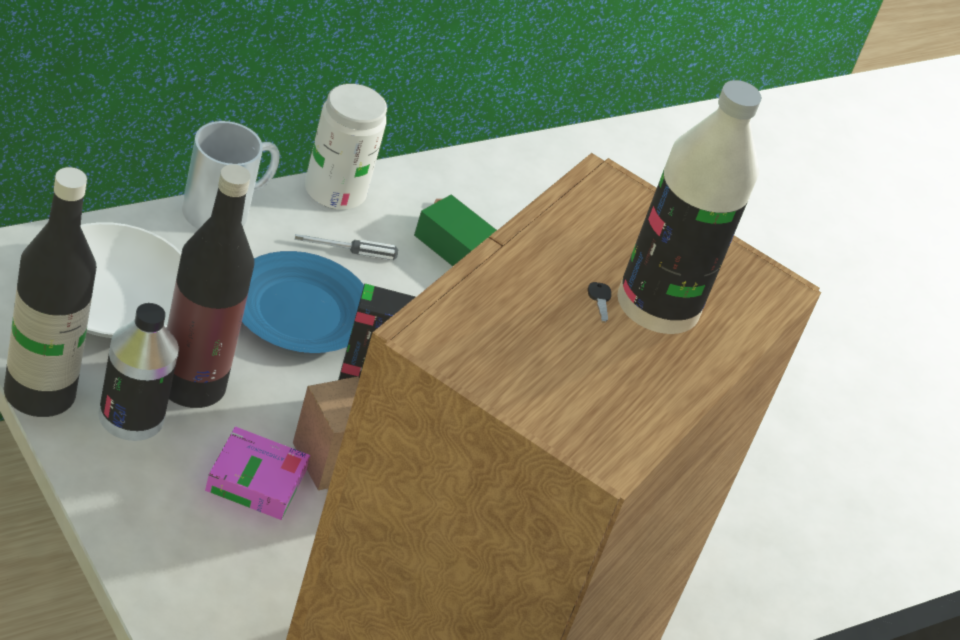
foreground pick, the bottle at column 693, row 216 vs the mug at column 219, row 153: the bottle
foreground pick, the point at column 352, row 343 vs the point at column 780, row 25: the point at column 352, row 343
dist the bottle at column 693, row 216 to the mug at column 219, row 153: 104cm
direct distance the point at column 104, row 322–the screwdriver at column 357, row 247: 33cm
